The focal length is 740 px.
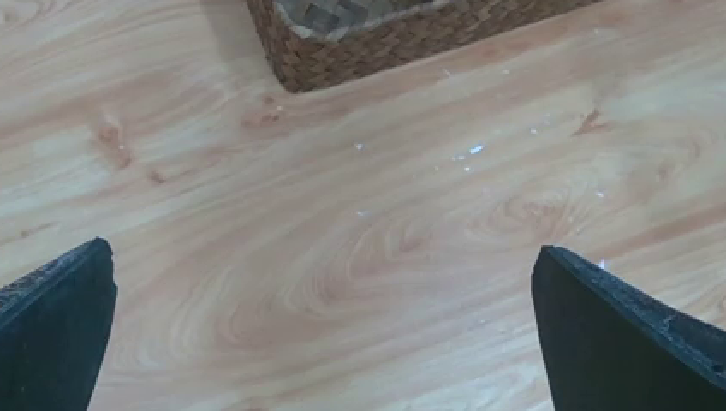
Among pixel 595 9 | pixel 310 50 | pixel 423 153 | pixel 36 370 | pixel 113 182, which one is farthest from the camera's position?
pixel 595 9

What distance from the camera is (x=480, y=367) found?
415 mm

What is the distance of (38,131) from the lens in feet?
1.329

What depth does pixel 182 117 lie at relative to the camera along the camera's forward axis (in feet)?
1.375

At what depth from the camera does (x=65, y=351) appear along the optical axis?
0.392 ft

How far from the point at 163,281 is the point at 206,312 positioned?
0.029 metres

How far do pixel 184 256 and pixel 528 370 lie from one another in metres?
0.200

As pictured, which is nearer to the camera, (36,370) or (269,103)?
(36,370)

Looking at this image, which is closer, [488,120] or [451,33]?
[451,33]

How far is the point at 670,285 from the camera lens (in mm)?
442

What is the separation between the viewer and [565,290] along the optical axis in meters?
0.133

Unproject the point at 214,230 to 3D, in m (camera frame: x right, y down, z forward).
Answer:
(-0.083, 0.014, 0.409)

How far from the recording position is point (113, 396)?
0.383m

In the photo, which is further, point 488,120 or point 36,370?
point 488,120

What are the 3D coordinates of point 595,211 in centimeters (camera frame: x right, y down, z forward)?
(13.7, 0.3, 44.5)

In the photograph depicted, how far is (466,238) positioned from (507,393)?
88 mm

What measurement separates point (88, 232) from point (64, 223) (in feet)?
0.046

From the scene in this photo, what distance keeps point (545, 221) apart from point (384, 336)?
4.60 inches

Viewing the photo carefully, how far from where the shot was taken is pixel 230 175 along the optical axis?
0.416m

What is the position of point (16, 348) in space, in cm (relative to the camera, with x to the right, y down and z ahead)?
(-4.8, 2.0, 10.0)

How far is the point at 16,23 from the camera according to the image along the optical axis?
416mm

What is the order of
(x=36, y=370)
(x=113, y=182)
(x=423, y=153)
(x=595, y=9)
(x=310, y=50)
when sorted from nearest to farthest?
(x=36, y=370) → (x=310, y=50) → (x=113, y=182) → (x=423, y=153) → (x=595, y=9)

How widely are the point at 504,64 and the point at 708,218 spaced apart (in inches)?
6.04
